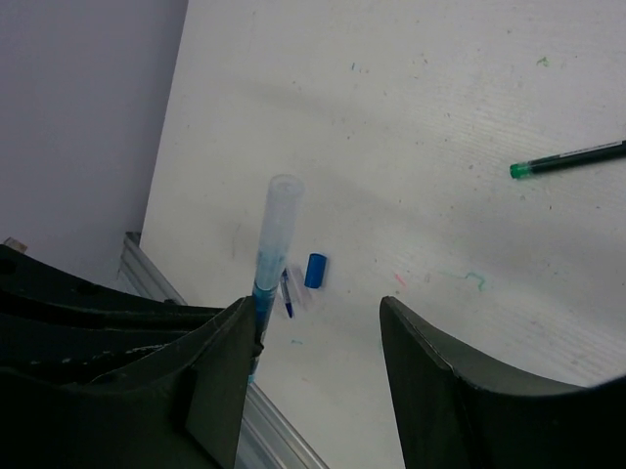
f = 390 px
**Question:** In terms of distance from the camera, by what margin does the spot at pixel [385, 251] exceed the spot at pixel [608, 21], in centimeters?
**Answer:** approx. 10.2 cm

**Question:** In terms of distance from the camera, by what margin does the spot at pixel [295, 89] exceed the spot at pixel [526, 18], in centimeters?
**Answer:** approx. 15.0 cm

**Question:** Give the depth of the spot at pixel [552, 355] relative to the camera. Use centimeters.
**Answer:** approx. 23.5 cm

**Question:** Distance of the spot at pixel [597, 238] from camera < 10 cm? Answer yes or no.
**Answer:** no

**Question:** Report the depth value at the spot at pixel [525, 326]. Use centimeters.
**Answer:** approx. 24.6 cm

**Question:** how far is it the spot at pixel [385, 251] to the spot at pixel [608, 21]
Use centimeters.
**Answer:** approx. 20.1 cm

**Question:** Now find how far the spot at pixel [295, 89] is from the spot at pixel [552, 355]. Use centimeters.
**Answer:** approx. 32.6 cm

